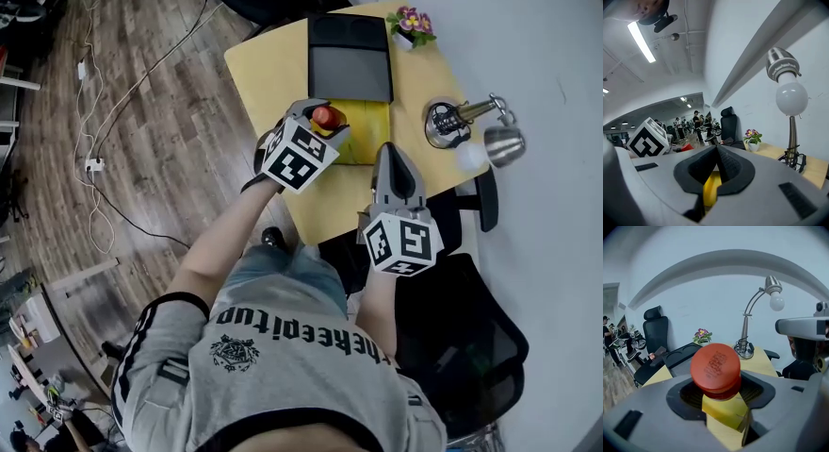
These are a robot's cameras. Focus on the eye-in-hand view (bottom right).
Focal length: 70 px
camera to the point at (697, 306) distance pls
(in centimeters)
66.5

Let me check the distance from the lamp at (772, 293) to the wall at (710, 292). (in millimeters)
582

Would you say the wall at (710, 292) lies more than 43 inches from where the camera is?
no

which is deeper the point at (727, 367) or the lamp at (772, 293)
lamp at (772, 293)

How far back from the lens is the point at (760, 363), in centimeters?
32.9

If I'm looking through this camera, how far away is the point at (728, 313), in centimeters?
62.0

